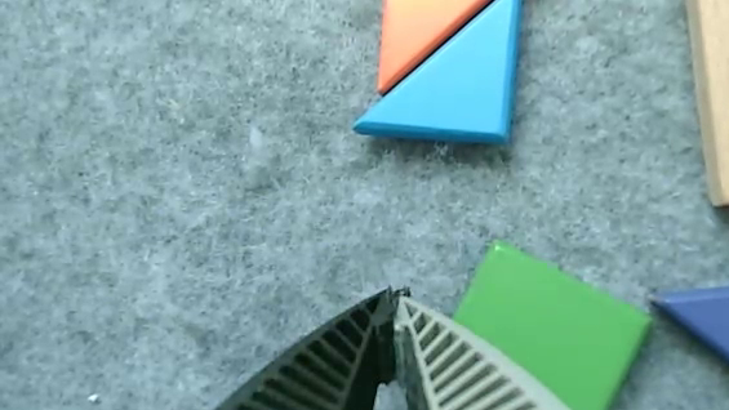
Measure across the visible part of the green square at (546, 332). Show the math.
Real span ≈ 3.5 cm
Edge pixels: (466, 291), (626, 374)
Span in the image = √((626 − 466)² + (374 − 291)²) = 180 px
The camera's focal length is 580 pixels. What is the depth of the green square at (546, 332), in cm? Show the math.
Depth = focal length × real span ÷ span in the image = 580 × 3.5 ÷ 180 = 11.3 cm
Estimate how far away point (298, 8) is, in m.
0.141
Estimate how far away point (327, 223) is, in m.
0.138
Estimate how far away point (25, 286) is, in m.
0.151
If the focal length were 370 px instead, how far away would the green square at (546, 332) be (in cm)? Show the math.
Depth = focal length × real span ÷ span in the image = 370 × 3.5 ÷ 180 = 7.2 cm
